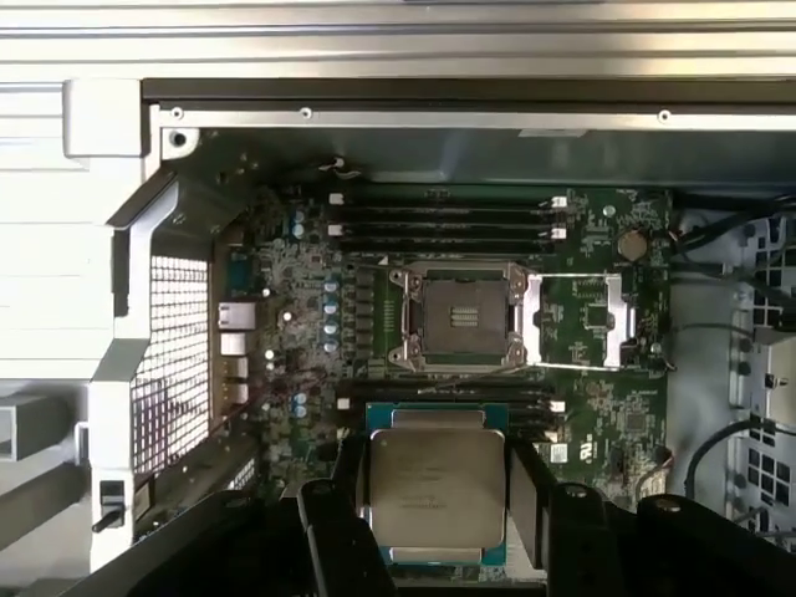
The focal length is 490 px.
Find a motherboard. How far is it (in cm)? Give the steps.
Location: (518, 297)
Opposite edges: (258, 336), (665, 347)
Size in pixels = sqrt((665 - 258)**2 + (347 - 336)**2) = 407 px
True size ~ 28.3 cm
Depth = focal length * true size / size in pixels = 490 * 28.3 / 407 = 34.1 cm
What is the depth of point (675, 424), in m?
0.357
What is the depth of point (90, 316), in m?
0.367
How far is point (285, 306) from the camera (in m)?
0.341
